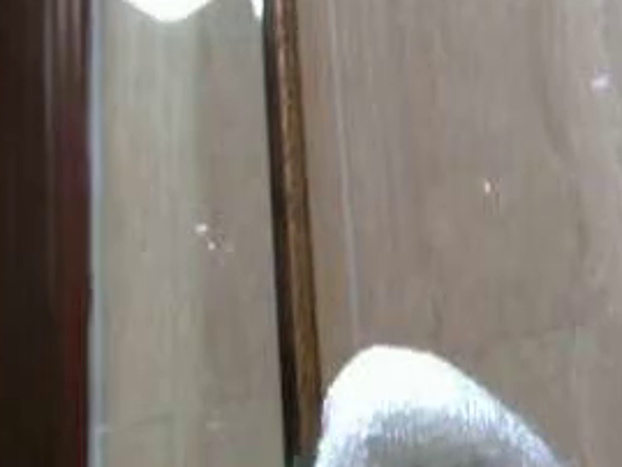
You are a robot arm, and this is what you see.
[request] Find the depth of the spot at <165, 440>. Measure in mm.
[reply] 812 mm
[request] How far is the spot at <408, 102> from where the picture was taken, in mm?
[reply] 707 mm
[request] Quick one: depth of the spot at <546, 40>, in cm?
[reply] 64.0 cm
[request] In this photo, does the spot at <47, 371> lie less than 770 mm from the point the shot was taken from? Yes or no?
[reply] no
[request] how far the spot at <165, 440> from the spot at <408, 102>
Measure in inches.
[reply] 14.7 in
